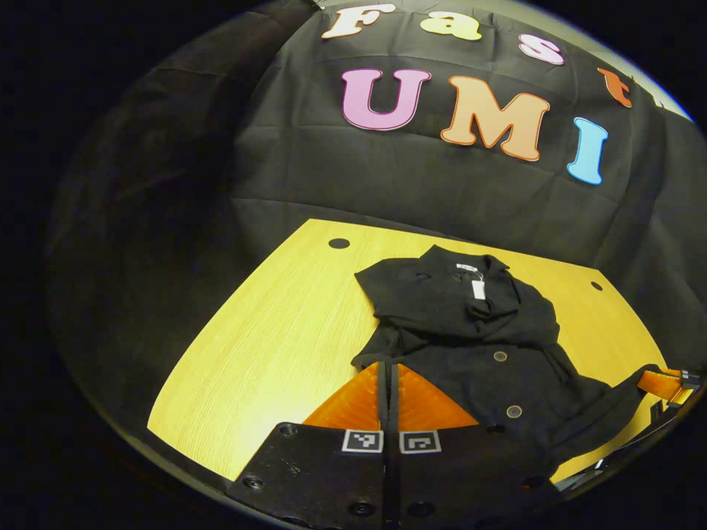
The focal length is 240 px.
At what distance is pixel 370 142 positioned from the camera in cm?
66.1

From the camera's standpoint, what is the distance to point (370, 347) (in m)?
0.301

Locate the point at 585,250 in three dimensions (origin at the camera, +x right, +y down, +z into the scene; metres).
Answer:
(0.834, -0.066, 0.531)

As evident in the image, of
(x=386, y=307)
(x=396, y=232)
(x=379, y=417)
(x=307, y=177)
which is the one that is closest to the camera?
(x=379, y=417)

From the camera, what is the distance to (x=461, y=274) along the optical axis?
450 millimetres

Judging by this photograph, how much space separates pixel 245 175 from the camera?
2.708ft

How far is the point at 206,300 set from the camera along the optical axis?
77.5 centimetres

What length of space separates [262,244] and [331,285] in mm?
691

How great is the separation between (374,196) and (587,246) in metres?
0.826

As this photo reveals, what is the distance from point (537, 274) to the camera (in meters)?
0.495

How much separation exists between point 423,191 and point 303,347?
2.098 ft

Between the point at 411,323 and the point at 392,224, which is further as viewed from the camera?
the point at 392,224

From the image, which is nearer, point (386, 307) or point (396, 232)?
point (386, 307)

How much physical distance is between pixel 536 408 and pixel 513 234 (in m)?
0.700

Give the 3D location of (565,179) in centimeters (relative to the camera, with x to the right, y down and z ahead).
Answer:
(69.2, -34.2, 48.5)

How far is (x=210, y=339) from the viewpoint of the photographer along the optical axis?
300 mm

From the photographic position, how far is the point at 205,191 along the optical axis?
2.170ft

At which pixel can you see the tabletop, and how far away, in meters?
(266,346), 0.303 meters
